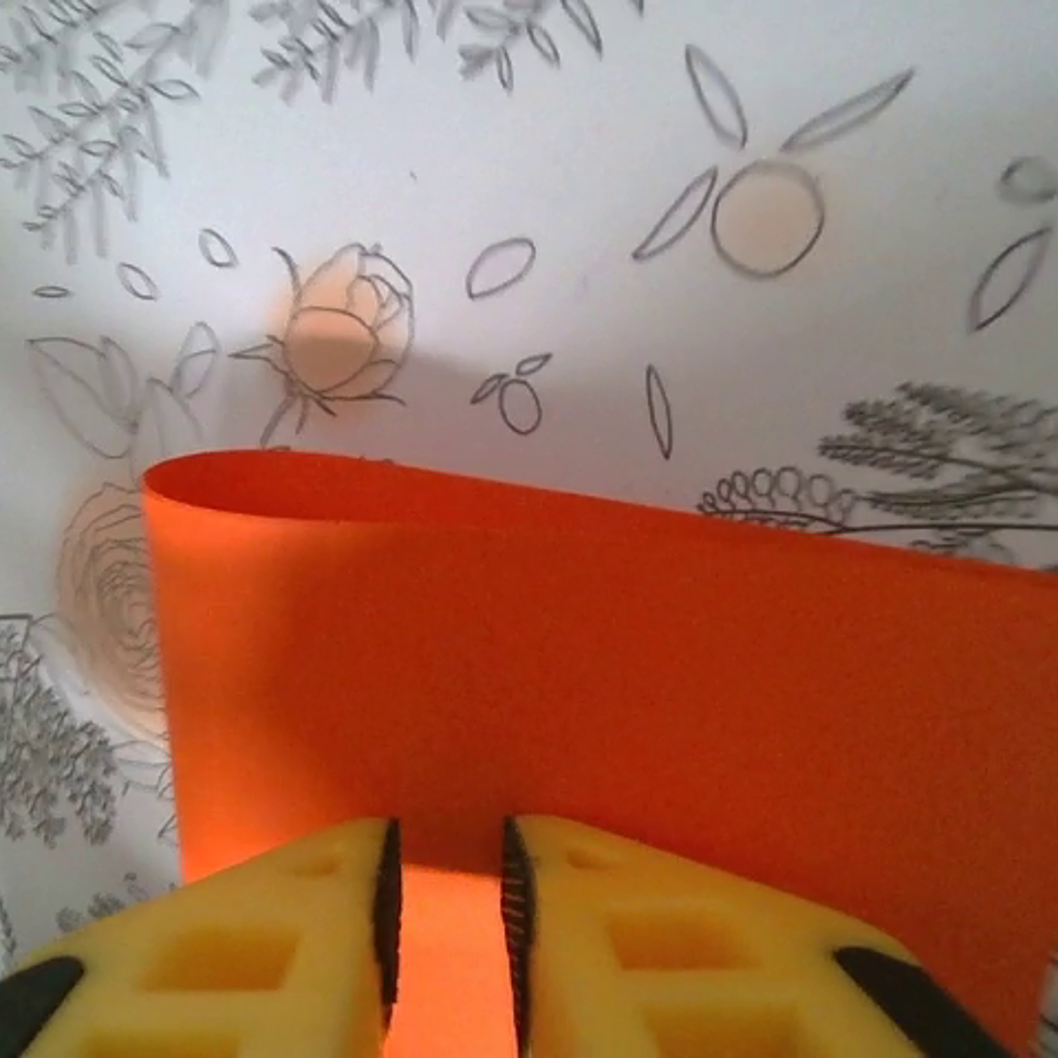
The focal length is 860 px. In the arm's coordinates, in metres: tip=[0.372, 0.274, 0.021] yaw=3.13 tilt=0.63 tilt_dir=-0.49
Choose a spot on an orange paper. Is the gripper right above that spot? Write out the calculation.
Orange paper: pixel (865, 728)
Where the gripper would land: (453, 856)
Offset right in the picture: about 0.039 m
Offset up in the picture: about 0.022 m
Picture right, in the arm's axes = (cos(yaw), sin(yaw)) = (cos(3.13), sin(3.13)) = (-1.000, 0.012)
Picture up, in the arm's axes = (-sin(yaw), cos(yaw)) = (-0.012, -1.000)
Move = offset right * picture right + offset up * picture up = 0.039 * (-1.000, 0.012) + 0.022 * (-0.012, -1.000) = (-0.039, -0.022) m
New position = tip + move = (0.372, 0.274) + (-0.039, -0.022) = (0.333, 0.252) m
Distance to move = sqrt((-0.039)^2 + (-0.022)^2) = 0.045 m
Lined up (within 0.02 m)? 0.045 >= 0.02, so no
